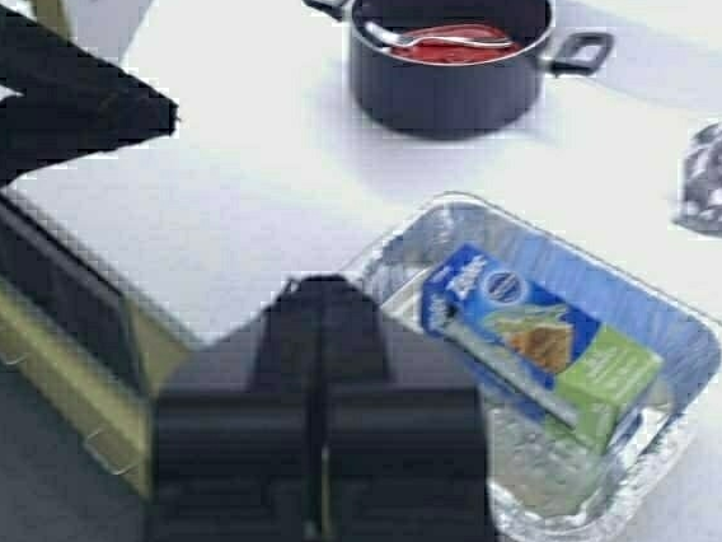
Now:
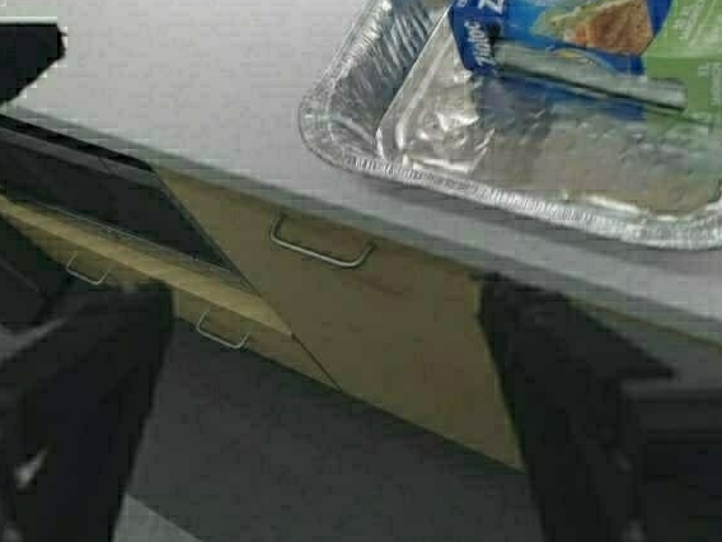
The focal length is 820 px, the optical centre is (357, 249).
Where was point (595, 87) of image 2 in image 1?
[514, 385]
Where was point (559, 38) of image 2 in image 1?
[500, 337]
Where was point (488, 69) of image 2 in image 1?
[438, 335]
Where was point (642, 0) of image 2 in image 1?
[569, 332]
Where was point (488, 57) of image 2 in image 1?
[441, 326]
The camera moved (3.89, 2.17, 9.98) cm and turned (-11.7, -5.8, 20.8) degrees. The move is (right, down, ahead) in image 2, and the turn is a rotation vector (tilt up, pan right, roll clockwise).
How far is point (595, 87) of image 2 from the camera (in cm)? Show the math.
Same point in image 1: (514, 385)
Lens distortion: small
Corrected for the turn = (514, 385) rotated by (11.7, 5.8, -20.8) degrees = (608, 140)
Shift in y = 140 − 87 = 53 px
Pixels from centre = 140 − 249 = -109 px
Depth = (focal length × move down − pixels from centre × move ahead) ÷ shift = (820 × 2.17 − (-109) × 9.98) ÷ 53 = (1779.4 − (-1087.82)) ÷ 53 = 2867.22 ÷ 53 = 54.1 cm
